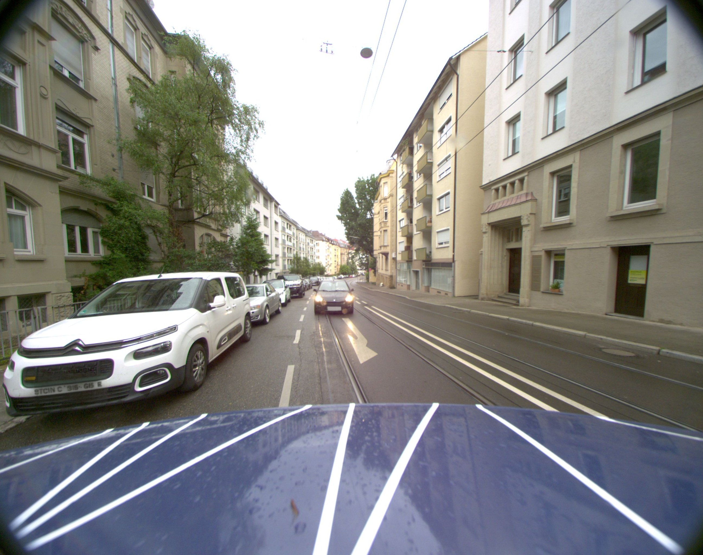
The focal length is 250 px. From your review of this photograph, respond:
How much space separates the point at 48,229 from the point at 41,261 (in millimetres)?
1057

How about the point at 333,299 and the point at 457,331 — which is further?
the point at 333,299

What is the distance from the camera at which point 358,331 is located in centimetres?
763

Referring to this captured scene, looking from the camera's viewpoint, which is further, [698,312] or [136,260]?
[136,260]

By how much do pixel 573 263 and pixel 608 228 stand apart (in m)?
1.49

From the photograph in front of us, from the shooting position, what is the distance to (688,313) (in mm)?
6348

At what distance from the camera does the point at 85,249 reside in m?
11.4

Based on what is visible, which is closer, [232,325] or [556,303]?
[232,325]

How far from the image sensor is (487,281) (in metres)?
13.5

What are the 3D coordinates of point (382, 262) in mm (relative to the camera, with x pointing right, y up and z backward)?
(5144, 3120, -42835)

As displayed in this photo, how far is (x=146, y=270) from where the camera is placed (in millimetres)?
12081

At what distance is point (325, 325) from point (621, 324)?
9.14 metres

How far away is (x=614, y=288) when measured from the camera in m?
8.07

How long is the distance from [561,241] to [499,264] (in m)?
3.76

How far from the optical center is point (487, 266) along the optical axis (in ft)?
44.1

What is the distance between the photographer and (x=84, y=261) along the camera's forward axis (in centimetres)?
980

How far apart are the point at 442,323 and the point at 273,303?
21.0 ft

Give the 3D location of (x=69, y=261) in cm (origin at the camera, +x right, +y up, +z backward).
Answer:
(-1063, 71, -925)

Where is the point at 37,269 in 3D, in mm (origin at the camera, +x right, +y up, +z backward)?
(-9153, 320, -7171)

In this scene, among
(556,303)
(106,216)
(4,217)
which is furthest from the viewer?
(106,216)

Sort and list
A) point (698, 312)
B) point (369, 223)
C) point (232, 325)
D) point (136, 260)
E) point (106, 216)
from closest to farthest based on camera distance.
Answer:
point (232, 325), point (698, 312), point (106, 216), point (136, 260), point (369, 223)

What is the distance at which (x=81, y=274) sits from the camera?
384 inches

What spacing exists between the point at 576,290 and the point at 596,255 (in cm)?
140
